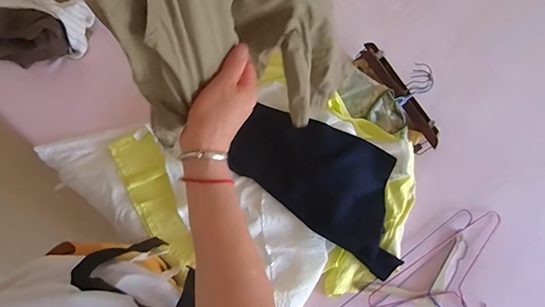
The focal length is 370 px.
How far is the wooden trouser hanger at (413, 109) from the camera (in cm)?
98.7
